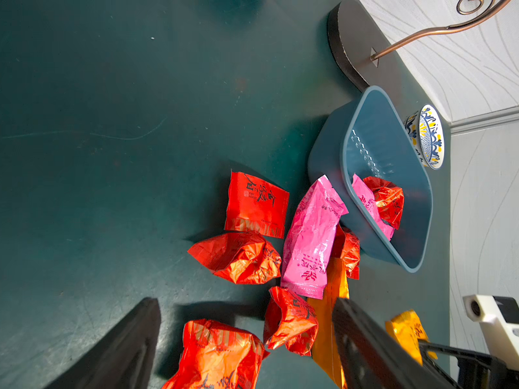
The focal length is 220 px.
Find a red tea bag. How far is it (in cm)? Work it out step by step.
Position in the image: (238, 255)
Edges: (194, 257), (280, 257)
Span in the image = 280 - 194 = 86 px
True span ≈ 7.5 cm
Distance = focal length * true span / span in the image = 220 * 7.5 / 86 = 19.2 cm
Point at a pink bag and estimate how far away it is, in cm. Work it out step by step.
Position in the image: (307, 245)
Edges: (290, 228), (332, 241)
Span in the image = sqrt((332 - 290)^2 + (241 - 228)^2) = 44 px
True span ≈ 4.7 cm
Distance = focal length * true span / span in the image = 220 * 4.7 / 44 = 23.5 cm
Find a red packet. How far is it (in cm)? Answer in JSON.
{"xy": [258, 200], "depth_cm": 22.6}
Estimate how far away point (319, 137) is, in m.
0.29
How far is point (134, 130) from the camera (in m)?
0.18
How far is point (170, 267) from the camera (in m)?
0.19
